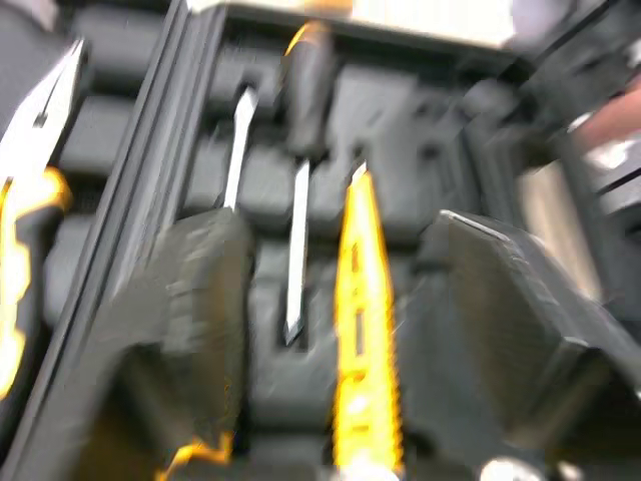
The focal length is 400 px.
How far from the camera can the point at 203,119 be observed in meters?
0.17

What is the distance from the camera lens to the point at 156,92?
0.17 metres

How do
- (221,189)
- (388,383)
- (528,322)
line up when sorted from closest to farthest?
1. (528,322)
2. (388,383)
3. (221,189)

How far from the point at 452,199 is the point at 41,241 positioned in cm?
14.9

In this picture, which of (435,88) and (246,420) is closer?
(246,420)

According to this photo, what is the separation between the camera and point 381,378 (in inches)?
4.20

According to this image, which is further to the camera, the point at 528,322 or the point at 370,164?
the point at 370,164

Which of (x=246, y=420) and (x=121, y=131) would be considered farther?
(x=121, y=131)

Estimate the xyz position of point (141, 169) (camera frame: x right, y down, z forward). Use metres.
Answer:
(-0.067, -0.026, 0.147)

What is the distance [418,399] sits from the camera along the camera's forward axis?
120mm

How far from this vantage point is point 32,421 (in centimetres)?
9.8

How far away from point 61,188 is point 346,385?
11.6cm

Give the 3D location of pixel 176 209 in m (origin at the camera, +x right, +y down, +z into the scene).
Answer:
(-0.050, -0.010, 0.136)

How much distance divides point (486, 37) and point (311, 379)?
9.88 inches

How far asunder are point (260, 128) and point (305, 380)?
10.7cm

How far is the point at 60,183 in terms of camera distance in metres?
0.14

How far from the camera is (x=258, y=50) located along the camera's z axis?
0.640 ft

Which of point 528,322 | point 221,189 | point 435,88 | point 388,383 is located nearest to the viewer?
point 528,322

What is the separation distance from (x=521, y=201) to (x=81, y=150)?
0.17m

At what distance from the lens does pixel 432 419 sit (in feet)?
0.39

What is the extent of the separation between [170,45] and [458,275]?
16.7cm

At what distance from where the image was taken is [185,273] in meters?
0.07

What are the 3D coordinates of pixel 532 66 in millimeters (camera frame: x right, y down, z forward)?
(113, -92, 206)
